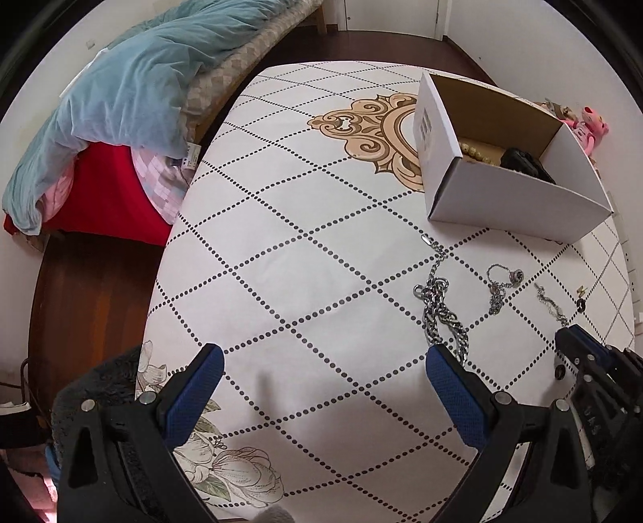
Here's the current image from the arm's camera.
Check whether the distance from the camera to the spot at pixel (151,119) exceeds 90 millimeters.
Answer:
Yes
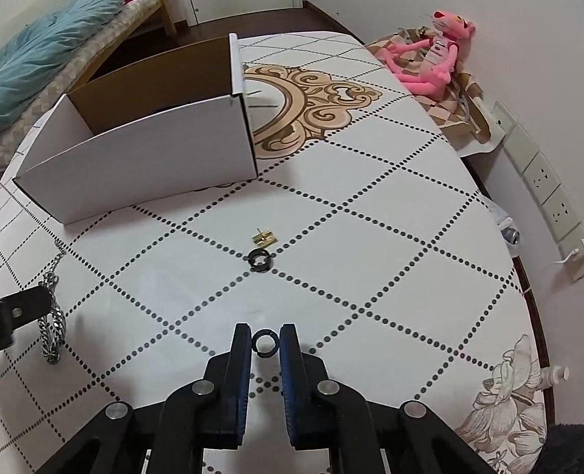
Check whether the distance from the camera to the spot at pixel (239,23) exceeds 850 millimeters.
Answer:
Yes
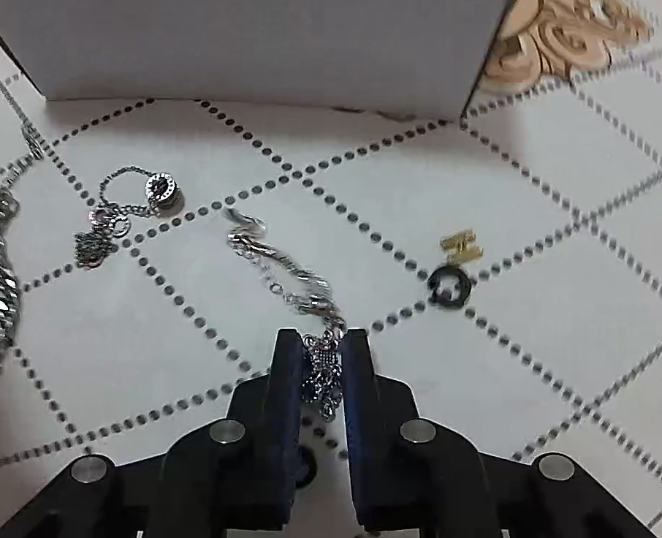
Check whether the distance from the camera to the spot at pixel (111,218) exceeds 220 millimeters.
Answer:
No
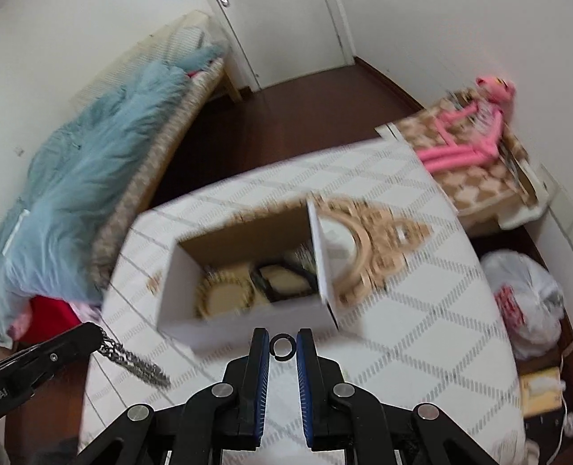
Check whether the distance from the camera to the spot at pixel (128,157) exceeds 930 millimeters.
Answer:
No
